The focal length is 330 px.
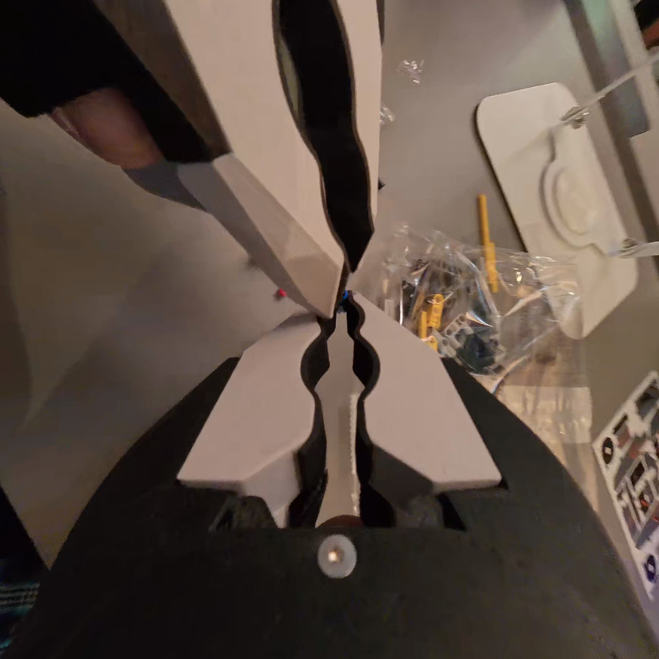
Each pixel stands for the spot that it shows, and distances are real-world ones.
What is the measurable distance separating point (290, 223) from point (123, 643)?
7.1cm

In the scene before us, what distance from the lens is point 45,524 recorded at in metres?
0.136

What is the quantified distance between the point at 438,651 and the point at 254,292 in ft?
0.526

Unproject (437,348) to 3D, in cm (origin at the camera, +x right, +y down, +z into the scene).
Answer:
(7.2, 1.2, 21.9)

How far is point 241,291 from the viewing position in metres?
0.177

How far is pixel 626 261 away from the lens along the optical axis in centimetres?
34.3

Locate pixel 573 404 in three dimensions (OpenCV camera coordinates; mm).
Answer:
(178, 54, 237)

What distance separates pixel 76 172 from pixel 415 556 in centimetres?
19.3

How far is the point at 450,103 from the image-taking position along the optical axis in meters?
0.260

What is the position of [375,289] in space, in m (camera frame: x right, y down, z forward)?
(0.030, -0.026, 0.212)

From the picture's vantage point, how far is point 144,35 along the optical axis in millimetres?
43

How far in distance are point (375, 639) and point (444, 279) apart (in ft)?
0.707

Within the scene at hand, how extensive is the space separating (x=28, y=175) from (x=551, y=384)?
31.2 cm

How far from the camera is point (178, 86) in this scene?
0.048 m

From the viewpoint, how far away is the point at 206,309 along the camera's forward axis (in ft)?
0.555

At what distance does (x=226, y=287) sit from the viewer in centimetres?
17.4

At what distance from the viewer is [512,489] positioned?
62 millimetres

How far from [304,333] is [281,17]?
7.8cm
